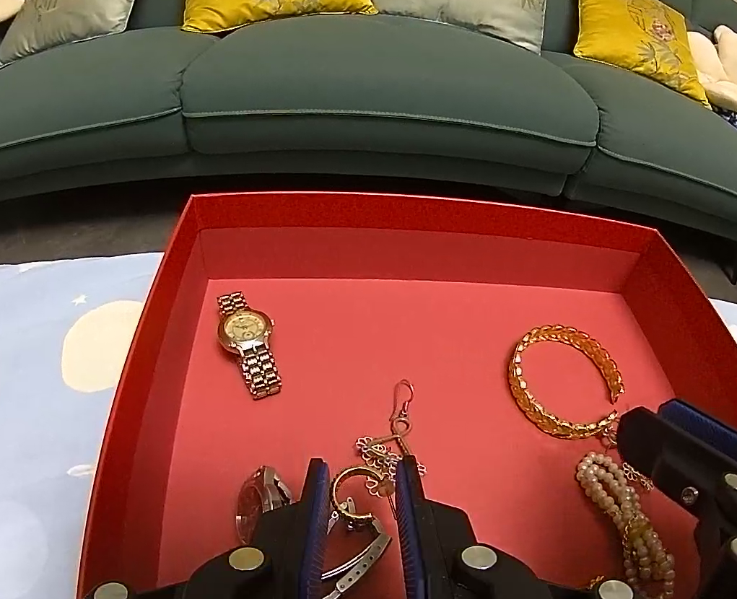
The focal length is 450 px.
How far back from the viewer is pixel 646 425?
0.365ft

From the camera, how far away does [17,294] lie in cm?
19.6

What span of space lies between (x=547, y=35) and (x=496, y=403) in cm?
114.3

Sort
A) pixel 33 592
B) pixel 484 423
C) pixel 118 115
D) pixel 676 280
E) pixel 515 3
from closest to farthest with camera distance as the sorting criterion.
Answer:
pixel 33 592 → pixel 484 423 → pixel 676 280 → pixel 118 115 → pixel 515 3

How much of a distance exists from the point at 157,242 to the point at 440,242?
81.3 centimetres

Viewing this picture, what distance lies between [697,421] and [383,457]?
0.11 meters

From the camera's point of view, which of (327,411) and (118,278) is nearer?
(327,411)

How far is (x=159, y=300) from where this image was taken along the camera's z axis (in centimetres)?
14.3

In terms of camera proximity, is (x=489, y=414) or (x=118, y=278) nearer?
(x=489, y=414)

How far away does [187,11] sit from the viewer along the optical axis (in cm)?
78.9

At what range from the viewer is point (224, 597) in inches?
2.29

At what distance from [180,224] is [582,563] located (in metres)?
0.20

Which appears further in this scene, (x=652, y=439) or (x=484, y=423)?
(x=484, y=423)

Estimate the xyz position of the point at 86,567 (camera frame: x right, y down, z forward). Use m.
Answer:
(-0.065, 0.058, 0.073)

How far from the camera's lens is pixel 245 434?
15.5 centimetres

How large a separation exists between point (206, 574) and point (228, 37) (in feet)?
2.90

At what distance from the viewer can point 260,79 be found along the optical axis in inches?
24.51

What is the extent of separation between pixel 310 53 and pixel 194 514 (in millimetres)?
707

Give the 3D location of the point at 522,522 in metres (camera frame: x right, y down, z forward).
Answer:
(0.056, 0.079, 0.140)

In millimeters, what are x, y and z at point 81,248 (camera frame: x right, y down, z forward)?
(-629, -134, 842)

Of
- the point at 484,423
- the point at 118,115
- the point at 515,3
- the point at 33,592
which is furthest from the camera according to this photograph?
the point at 515,3

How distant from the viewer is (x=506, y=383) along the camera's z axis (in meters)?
0.18

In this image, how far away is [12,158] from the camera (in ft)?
1.95
